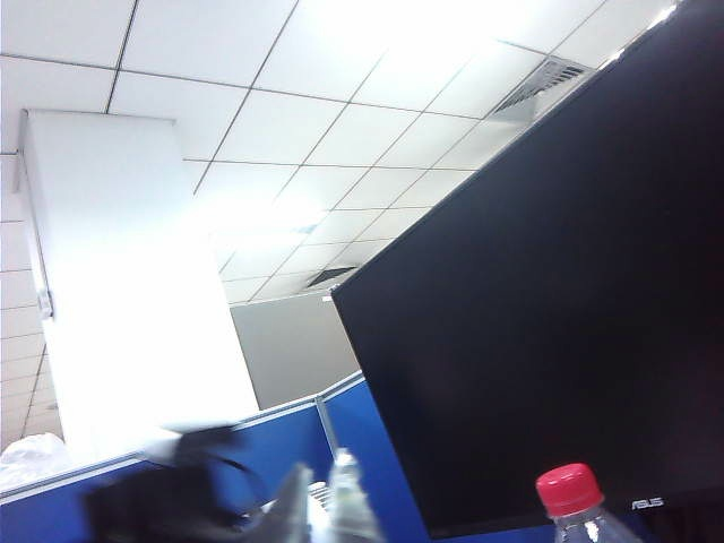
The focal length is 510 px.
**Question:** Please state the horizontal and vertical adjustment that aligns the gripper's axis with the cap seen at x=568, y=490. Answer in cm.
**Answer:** The in-plane displacement from the gripper axis to the cap seen at x=568, y=490 amounts to 10.2 centimeters right and 13.5 centimeters down.

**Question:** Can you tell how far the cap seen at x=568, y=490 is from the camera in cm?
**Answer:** It's 24.5 centimeters away.

